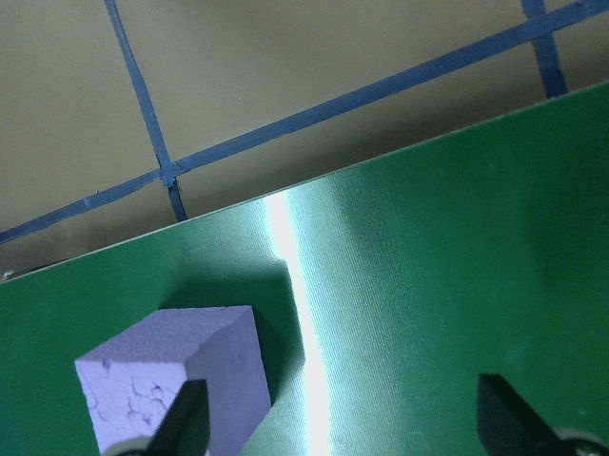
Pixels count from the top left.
- Taking 10 centimetres as the threshold, is the spot at (437, 129) beyond it from the camera?
- Yes.
- Estimate the distance between the camera and the spot at (368, 184). [cm] Tell me briefly.
- 19.5 centimetres, roughly.
- What distance separates the spot at (152, 29) from the camera, in cm? Answer in a sentence.
- I'd say 29.5 centimetres.
